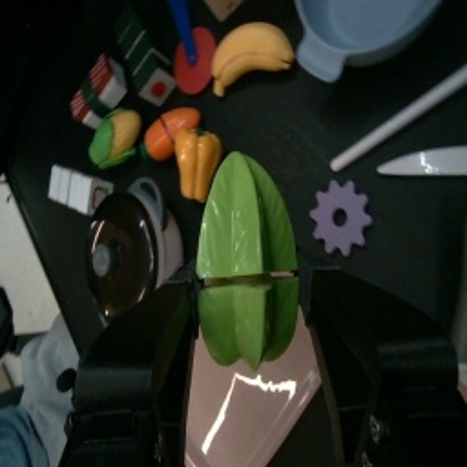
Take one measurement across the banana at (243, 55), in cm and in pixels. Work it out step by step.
Physical span: about 8.3 cm
Endpoints: (212, 68), (286, 38)
Span in the image = sqrt((286 - 212)^2 + (68 - 38)^2) = 80 px
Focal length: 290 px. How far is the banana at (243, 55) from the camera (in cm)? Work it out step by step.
Depth = focal length * physical span / span in the image = 290 * 8.3 / 80 = 30.1 cm
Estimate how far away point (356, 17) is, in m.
0.266
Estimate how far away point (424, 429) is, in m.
0.066
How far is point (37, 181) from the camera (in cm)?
50.6
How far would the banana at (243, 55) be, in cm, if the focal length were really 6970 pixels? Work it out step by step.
Depth = focal length * physical span / span in the image = 6970 * 8.3 / 80 = 723.1 cm
